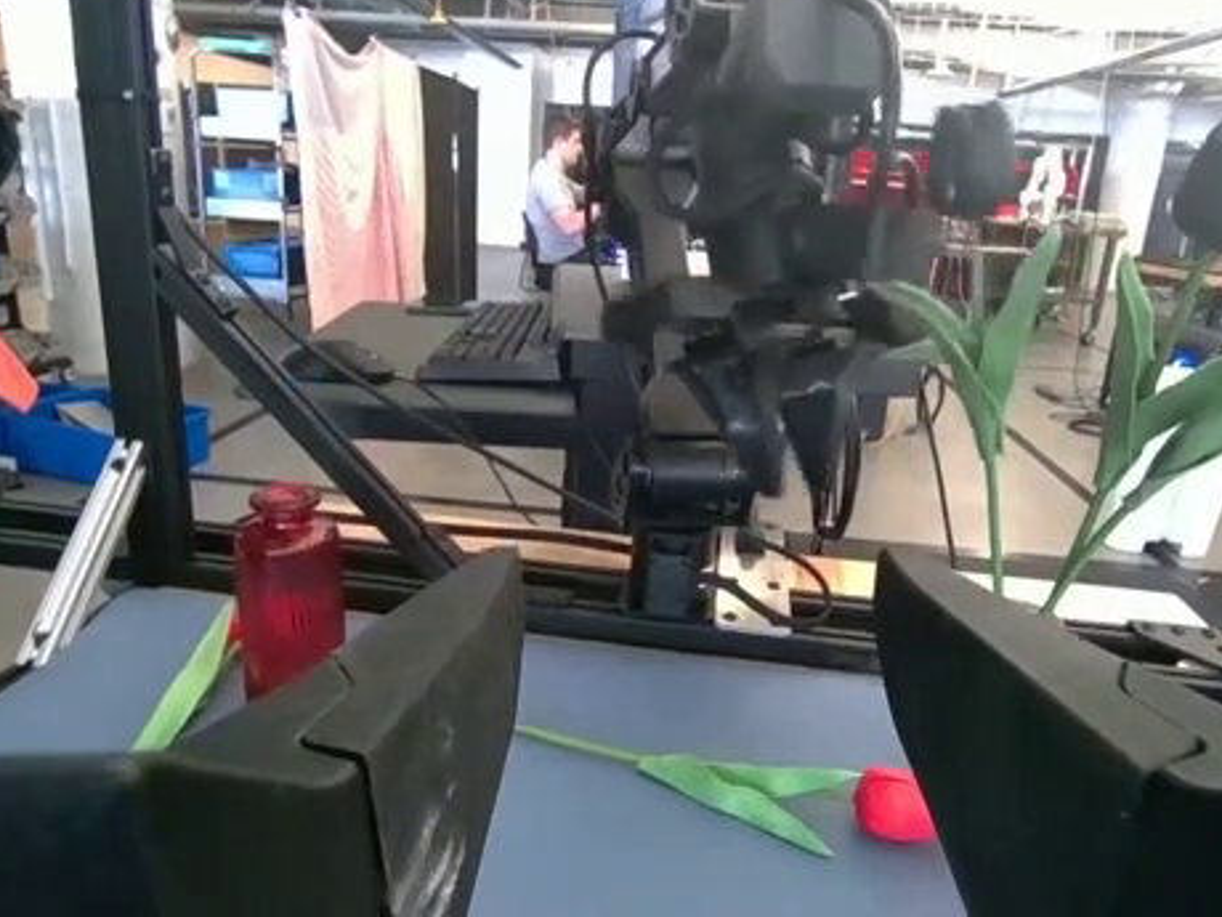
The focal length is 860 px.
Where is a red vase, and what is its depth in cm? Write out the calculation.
Position in the image: (288, 556)
Edge pixels: (237, 591), (341, 591)
Span in pixels = 341 - 237 = 104 px
Actual span: about 5.0 cm
Distance = focal length * actual span / span in pixels = 860 * 5.0 / 104 = 41.3 cm
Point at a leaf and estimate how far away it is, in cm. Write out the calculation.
Position in the image: (678, 772)
Edge pixels: (648, 755), (824, 843)
Span in pixels = sqrt((824 - 648)^2 + (843 - 755)^2) = 197 px
Actual span: about 9.8 cm
Distance = focal length * actual span / span in pixels = 860 * 9.8 / 197 = 42.8 cm
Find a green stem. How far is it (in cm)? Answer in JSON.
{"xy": [567, 742], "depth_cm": 47.2}
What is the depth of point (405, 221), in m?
4.11
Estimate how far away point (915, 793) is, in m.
0.42
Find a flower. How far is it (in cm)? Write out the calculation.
Position in the image: (891, 812)
Edge pixels: (895, 769), (895, 841)
Span in pixels = 841 - 769 = 72 px
Actual span: about 3.3 cm
Distance = focal length * actual span / span in pixels = 860 * 3.3 / 72 = 39.4 cm
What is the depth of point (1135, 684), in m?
0.07
